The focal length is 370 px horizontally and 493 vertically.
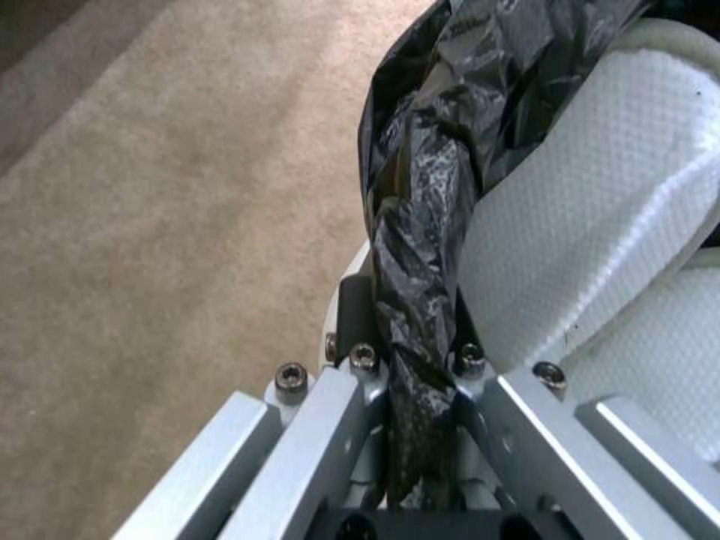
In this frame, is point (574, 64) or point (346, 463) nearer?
point (346, 463)

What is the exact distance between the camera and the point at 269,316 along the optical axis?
1.581ft

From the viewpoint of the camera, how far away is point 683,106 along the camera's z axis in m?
0.13

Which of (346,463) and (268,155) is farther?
(268,155)

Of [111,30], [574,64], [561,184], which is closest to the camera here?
[574,64]

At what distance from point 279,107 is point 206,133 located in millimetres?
132

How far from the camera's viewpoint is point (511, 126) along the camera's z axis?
11.7 centimetres

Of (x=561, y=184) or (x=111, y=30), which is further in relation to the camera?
(x=111, y=30)

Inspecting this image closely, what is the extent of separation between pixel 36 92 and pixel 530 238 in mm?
747

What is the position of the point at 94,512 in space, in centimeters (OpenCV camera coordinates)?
(-26.4, 18.3, 36.1)

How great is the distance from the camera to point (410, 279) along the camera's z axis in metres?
0.10

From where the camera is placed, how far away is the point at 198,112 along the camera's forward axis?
2.025 ft

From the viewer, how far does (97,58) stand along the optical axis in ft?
2.07

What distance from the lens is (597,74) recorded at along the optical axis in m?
0.13

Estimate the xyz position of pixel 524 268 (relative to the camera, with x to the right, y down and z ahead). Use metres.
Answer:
(0.069, 0.000, 0.151)

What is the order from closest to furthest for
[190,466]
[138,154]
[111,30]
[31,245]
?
1. [190,466]
2. [31,245]
3. [138,154]
4. [111,30]

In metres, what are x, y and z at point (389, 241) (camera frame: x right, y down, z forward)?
(0.008, -0.005, 0.099)

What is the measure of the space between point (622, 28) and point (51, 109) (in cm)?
73.3

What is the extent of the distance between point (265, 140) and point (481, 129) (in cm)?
56.6

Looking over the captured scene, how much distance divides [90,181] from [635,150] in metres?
0.62

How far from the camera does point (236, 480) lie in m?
0.07

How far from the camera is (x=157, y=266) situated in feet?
1.58

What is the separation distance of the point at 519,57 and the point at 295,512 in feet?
0.35
